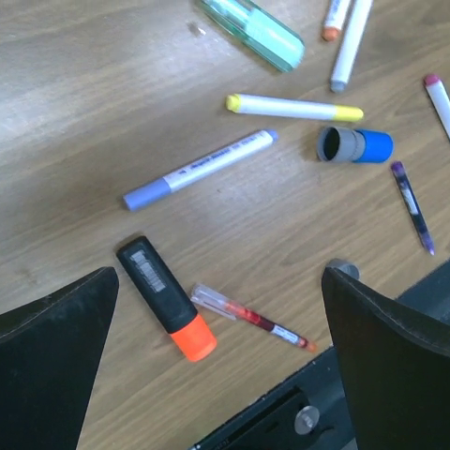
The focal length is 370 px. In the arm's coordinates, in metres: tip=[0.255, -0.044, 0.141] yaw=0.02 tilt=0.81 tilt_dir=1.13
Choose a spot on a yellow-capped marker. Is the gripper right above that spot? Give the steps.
Yellow-capped marker: pixel (241, 103)
Spot straight below the gripper: (150, 228)
Offset right in the picture ≈ 0.065 m
Offset up in the picture ≈ 0.089 m
Picture right, in the arm's axes = (cos(yaw), sin(yaw)) = (cos(0.02), sin(0.02)) = (1.000, 0.020)
Picture up, in the arm's axes = (-sin(yaw), cos(yaw)) = (-0.020, 1.000)
Move = offset right × picture right + offset up × picture up = 0.065 × (1.000, 0.020) + 0.089 × (-0.020, 1.000) = (0.063, 0.090) m
New position = tip + move = (0.255, -0.044) + (0.063, 0.090) = (0.318, 0.046) m
Length of the move = √(0.063² + 0.090²) = 0.110 m
Lined up (within 0.02 m)? 0.110 ≥ 0.02, so no
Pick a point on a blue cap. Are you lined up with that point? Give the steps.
Blue cap: pixel (378, 142)
Spot straight below the gripper: (150, 228)
Offset right in the picture ≈ 0.184 m
Offset up in the picture ≈ 0.063 m
Picture right, in the arm's axes = (cos(yaw), sin(yaw)) = (cos(0.02), sin(0.02)) = (1.000, 0.020)
Picture up, in the arm's axes = (-sin(yaw), cos(yaw)) = (-0.020, 1.000)
Move = offset right × picture right + offset up × picture up = 0.184 × (1.000, 0.020) + 0.063 × (-0.020, 1.000) = (0.183, 0.067) m
New position = tip + move = (0.255, -0.044) + (0.183, 0.067) = (0.438, 0.023) m
Length of the move = √(0.183² + 0.067²) = 0.195 m
Lined up (within 0.02 m)? 0.195 ≥ 0.02, so no
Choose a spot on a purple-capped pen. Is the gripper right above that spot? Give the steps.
Purple-capped pen: pixel (397, 166)
Spot straight below the gripper: (150, 228)
Offset right in the picture ≈ 0.234 m
Offset up in the picture ≈ 0.044 m
Picture right, in the arm's axes = (cos(yaw), sin(yaw)) = (cos(0.02), sin(0.02)) = (1.000, 0.020)
Picture up, in the arm's axes = (-sin(yaw), cos(yaw)) = (-0.020, 1.000)
Move = offset right × picture right + offset up × picture up = 0.234 × (1.000, 0.020) + 0.044 × (-0.020, 1.000) = (0.233, 0.049) m
New position = tip + move = (0.255, -0.044) + (0.233, 0.049) = (0.488, 0.005) m
Length of the move = √(0.233² + 0.049²) = 0.238 m
Lined up (within 0.02 m)? 0.238 ≥ 0.02, so no
